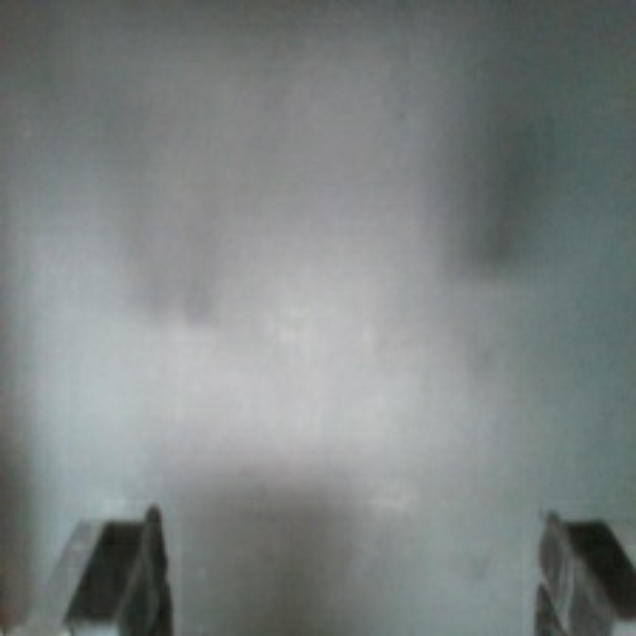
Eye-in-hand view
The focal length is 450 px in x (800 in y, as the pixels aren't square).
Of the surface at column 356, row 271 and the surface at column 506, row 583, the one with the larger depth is the surface at column 506, row 583.
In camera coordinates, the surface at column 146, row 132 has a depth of 8.7 centimeters.
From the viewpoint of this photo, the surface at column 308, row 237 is 9.4 centimeters away.
